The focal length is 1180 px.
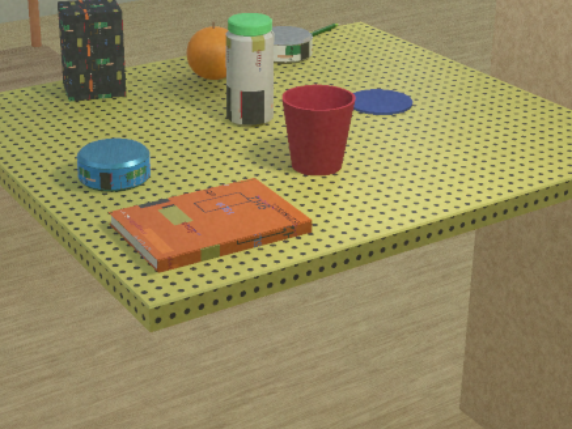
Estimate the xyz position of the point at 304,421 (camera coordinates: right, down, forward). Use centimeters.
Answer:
(3.8, 43.3, 247.0)

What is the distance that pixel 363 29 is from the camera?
6.282 ft

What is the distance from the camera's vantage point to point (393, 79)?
1.703 metres

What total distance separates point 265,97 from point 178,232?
342 millimetres

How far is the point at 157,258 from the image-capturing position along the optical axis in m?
1.179

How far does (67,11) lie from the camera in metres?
1.570

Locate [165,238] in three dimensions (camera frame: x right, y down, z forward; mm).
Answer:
(-125, 25, 1217)

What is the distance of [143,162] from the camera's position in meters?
1.355

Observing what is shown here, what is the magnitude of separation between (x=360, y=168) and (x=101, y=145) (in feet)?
1.020

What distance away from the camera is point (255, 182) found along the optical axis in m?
1.344

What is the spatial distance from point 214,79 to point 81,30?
21.0 cm

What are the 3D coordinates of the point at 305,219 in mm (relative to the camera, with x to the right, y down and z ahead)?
(21, 5, 1262)

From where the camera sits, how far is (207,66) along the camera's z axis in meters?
1.655

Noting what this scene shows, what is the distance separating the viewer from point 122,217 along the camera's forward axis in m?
1.259

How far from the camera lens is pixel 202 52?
5.413 feet

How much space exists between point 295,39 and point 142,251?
2.082ft
